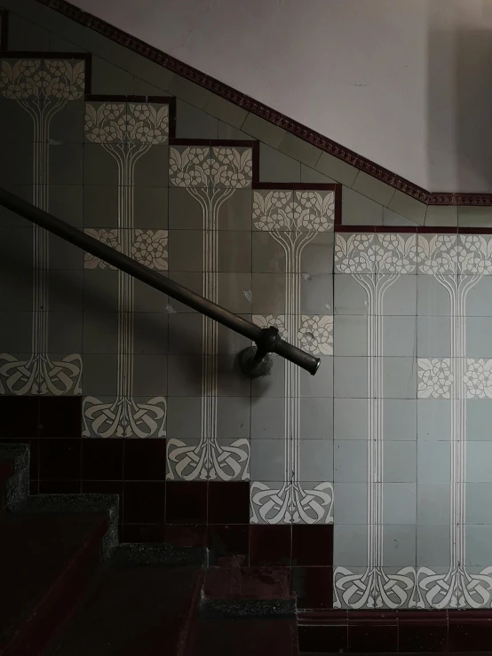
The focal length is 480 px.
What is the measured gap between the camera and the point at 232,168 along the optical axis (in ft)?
5.64

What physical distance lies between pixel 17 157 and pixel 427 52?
4.99 ft

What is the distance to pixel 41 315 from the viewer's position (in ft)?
5.57

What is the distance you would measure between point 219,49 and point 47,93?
0.63 meters

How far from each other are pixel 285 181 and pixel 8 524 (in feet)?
4.71

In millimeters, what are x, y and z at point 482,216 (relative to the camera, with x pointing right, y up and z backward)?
(853, 403, -1739)

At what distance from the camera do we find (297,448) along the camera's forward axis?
1.70 metres

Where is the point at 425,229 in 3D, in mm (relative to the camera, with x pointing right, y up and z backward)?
(646, 354, -1732)

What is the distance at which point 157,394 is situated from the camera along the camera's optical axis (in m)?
1.69

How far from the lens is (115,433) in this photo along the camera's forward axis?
1689 millimetres

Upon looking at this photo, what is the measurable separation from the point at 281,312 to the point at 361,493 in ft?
2.29

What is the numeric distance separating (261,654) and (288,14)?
205cm

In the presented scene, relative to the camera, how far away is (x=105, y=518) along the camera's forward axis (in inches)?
61.9

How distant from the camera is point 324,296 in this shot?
1.72 m

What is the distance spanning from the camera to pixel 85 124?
171cm

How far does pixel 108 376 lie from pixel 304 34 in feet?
4.63

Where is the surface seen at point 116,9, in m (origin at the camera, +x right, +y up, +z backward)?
(-0.46, 1.14, -1.72)

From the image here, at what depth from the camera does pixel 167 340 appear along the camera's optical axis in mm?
1698
